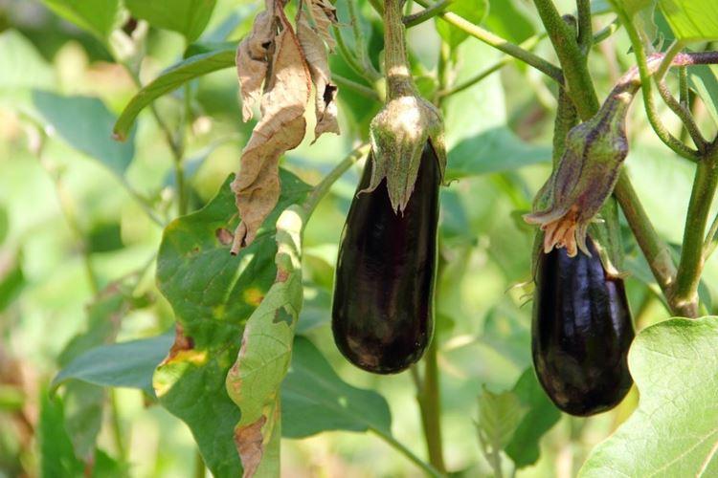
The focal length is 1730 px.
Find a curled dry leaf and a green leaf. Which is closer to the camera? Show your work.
Curled dry leaf: pixel (272, 133), depth ≈ 90.9 cm
Green leaf: pixel (173, 83), depth ≈ 108.5 cm
Compare the depths: 90.9 < 108.5
Answer: curled dry leaf
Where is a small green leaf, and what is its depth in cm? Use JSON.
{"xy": [269, 349], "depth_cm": 94.1}
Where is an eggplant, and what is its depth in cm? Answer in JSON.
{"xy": [387, 274], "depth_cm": 96.8}
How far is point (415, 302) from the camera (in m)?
0.981
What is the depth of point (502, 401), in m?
1.212
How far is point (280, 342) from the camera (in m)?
0.945
